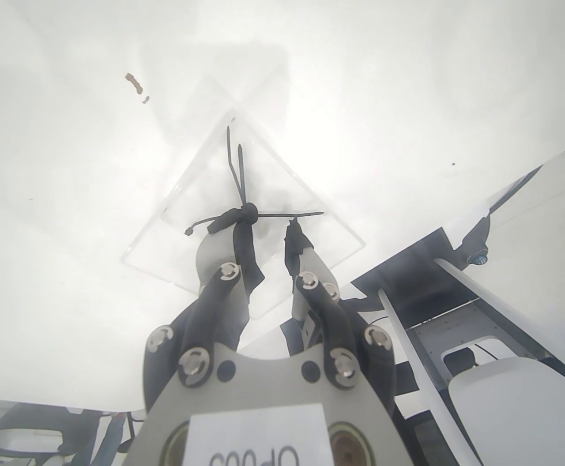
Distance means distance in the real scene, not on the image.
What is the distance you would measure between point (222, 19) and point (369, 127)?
88 millimetres

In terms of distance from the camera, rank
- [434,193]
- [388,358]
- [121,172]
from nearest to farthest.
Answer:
1. [388,358]
2. [121,172]
3. [434,193]

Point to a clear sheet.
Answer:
(193, 189)

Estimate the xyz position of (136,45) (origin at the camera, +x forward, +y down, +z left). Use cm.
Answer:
(8.6, -8.2, 5.9)

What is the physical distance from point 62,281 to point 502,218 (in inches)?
64.83

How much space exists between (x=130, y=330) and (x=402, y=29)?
0.31 m

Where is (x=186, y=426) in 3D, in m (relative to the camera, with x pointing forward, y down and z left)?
(0.048, 0.048, 0.021)

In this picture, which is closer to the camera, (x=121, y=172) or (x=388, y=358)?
(x=388, y=358)

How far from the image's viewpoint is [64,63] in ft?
0.29

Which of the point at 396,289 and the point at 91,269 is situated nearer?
the point at 91,269

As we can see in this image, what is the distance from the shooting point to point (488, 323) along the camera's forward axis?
19.59 inches

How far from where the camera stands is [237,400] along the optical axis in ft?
0.17

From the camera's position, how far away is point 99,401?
1.006ft

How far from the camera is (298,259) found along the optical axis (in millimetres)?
109

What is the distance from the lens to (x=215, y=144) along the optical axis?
0.366 feet

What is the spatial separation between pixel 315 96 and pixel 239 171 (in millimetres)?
57

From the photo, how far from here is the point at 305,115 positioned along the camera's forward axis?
0.351 feet

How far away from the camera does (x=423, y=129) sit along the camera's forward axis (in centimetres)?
11.6
